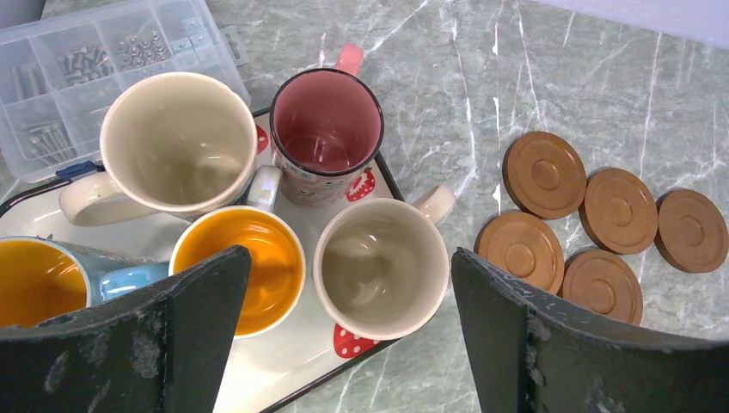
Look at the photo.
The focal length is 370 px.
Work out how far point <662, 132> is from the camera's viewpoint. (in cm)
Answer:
51.3 cm
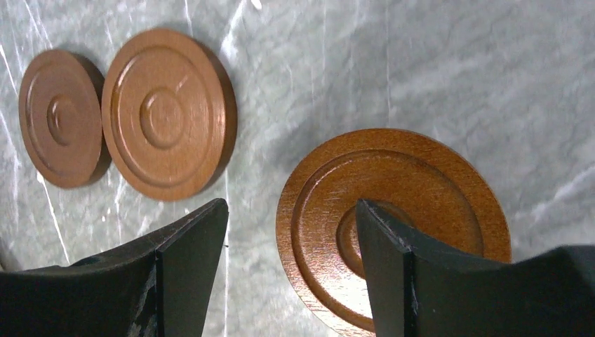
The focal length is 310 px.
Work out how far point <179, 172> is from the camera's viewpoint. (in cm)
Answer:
19.4 cm
